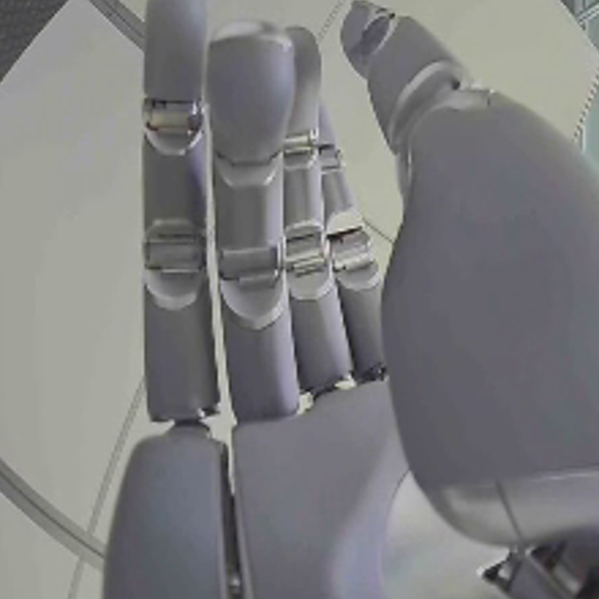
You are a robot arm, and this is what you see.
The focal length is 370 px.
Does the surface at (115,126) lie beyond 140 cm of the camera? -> no
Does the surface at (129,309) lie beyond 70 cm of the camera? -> yes
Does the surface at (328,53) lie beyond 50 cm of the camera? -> yes
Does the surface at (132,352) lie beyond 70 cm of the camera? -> yes
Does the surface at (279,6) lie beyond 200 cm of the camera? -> no
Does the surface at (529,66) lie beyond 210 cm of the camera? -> no
